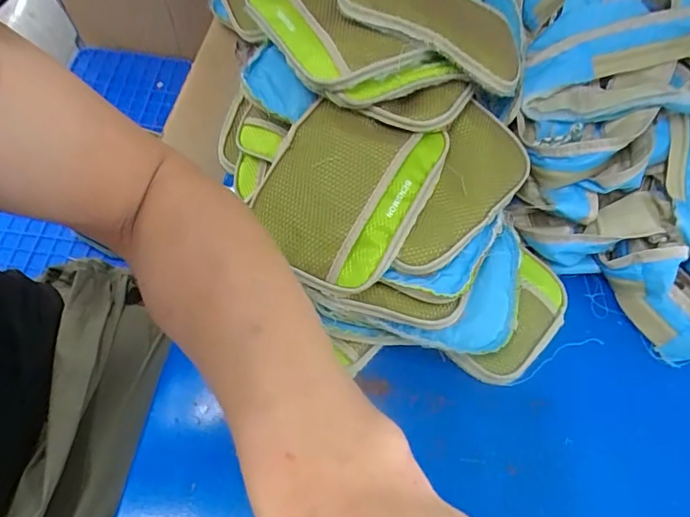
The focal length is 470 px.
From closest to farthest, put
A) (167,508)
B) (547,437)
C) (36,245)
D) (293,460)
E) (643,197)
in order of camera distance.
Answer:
(293,460) < (167,508) < (547,437) < (643,197) < (36,245)

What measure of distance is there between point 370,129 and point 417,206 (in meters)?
0.085

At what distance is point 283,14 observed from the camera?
0.446 meters

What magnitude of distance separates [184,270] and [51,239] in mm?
709

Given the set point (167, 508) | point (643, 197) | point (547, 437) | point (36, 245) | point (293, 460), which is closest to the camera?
point (293, 460)

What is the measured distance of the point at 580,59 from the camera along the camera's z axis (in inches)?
20.61

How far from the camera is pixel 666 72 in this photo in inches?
20.06

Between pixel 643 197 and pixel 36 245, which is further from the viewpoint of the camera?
pixel 36 245

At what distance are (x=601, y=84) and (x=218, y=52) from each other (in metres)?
0.473

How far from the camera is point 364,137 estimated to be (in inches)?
16.31

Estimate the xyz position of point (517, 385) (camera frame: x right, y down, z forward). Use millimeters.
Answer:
(156, 115, 429)

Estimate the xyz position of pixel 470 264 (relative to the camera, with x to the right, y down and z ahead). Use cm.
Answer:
(10.9, 0.5, 41.3)

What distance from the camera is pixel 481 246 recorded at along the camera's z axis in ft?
1.364

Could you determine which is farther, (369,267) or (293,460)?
(369,267)

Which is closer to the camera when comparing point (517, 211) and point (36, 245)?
point (517, 211)

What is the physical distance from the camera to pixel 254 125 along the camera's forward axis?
0.482 m

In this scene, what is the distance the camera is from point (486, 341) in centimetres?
41.3

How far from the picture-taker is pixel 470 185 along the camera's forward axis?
41.7 centimetres

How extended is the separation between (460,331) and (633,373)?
0.601 ft

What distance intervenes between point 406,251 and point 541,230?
0.514ft

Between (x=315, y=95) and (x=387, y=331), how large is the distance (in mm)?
224

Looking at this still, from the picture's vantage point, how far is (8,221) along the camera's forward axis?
81.0cm

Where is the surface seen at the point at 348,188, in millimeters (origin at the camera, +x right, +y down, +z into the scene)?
(3, -58, 395)
